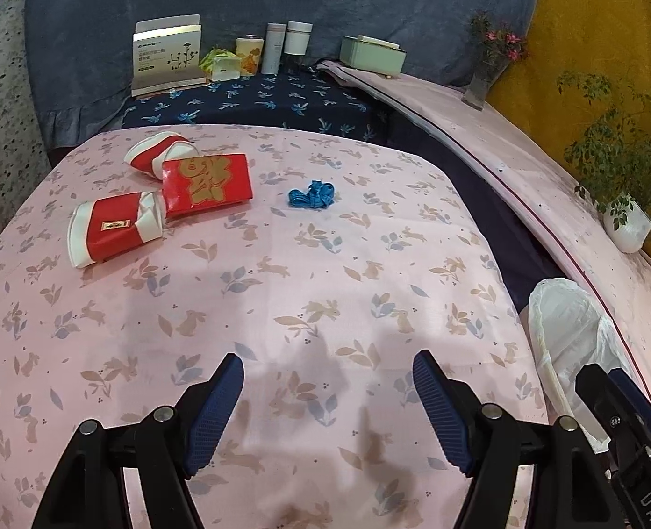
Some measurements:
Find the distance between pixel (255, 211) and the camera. approximately 293 mm
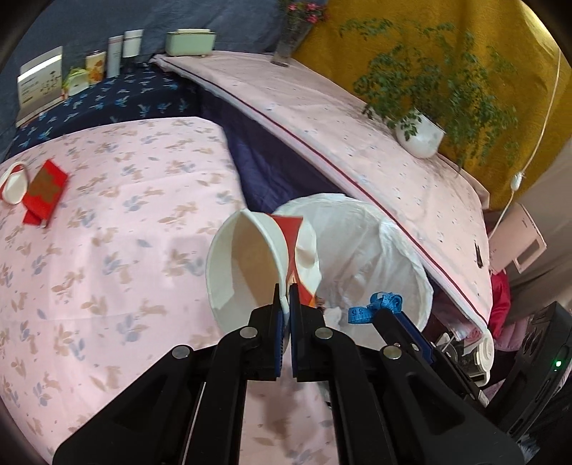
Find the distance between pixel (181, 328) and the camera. approximately 176 mm
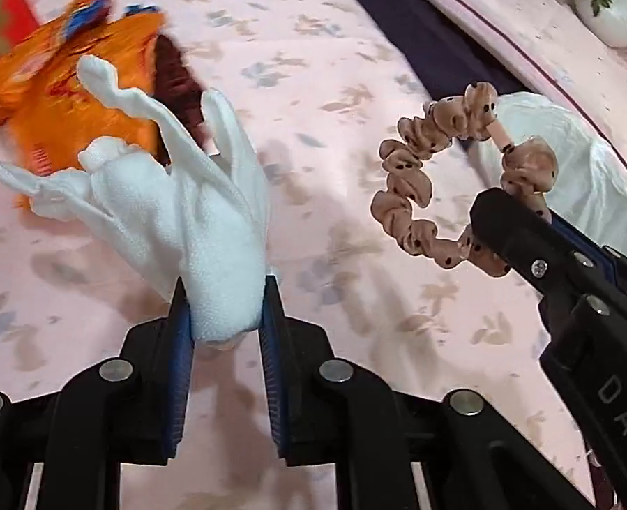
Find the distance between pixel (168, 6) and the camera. approximately 289 mm
